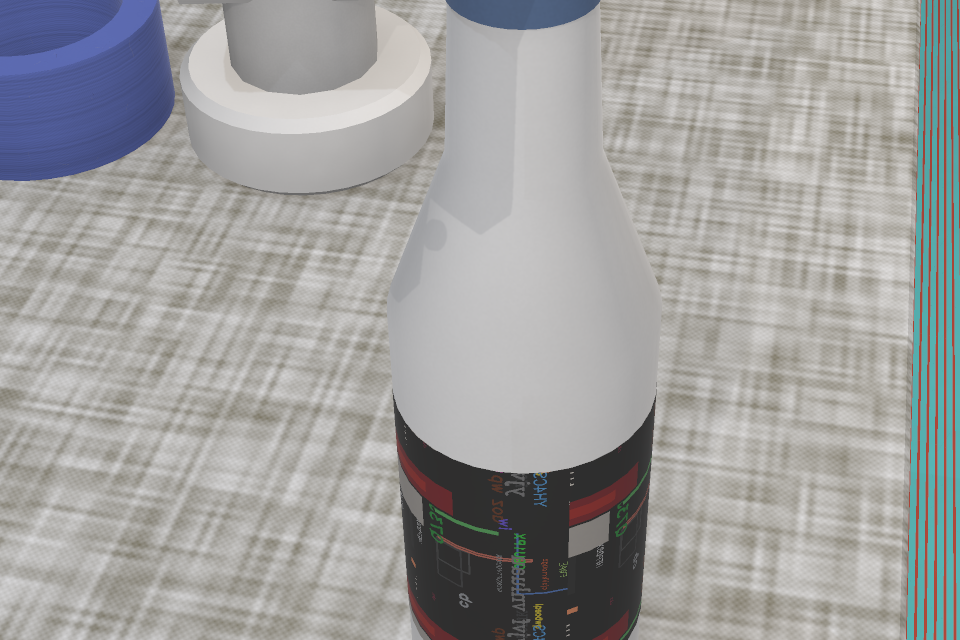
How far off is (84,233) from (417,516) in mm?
275

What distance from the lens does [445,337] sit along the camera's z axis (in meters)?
0.324

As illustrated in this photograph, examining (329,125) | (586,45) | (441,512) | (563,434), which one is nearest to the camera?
(586,45)

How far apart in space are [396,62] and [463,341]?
1.027 ft

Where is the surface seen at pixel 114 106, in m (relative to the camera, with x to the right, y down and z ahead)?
(-0.142, -0.083, 0.617)

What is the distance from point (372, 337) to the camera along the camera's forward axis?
0.546 metres

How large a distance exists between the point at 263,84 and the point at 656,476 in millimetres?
222

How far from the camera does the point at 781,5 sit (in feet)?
2.334

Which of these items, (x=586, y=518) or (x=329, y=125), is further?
(x=329, y=125)

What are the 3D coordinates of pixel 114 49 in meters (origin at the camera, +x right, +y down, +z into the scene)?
(-0.139, -0.103, 0.604)

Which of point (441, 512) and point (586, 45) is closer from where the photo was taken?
point (586, 45)

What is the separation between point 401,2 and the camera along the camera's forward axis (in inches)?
28.36

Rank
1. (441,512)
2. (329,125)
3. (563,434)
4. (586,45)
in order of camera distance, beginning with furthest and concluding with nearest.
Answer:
1. (329,125)
2. (441,512)
3. (563,434)
4. (586,45)

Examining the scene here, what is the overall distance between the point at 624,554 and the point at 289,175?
0.275 meters

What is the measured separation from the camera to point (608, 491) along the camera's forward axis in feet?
1.147

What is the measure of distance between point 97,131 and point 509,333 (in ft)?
1.134

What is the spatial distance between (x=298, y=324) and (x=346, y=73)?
0.354 feet

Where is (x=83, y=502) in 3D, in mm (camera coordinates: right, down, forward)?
(-123, 56, 490)

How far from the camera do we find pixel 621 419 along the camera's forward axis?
338 mm

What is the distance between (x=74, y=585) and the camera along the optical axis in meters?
0.465

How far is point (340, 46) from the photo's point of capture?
0.592 metres

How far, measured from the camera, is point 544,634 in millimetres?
373

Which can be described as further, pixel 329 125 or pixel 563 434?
pixel 329 125
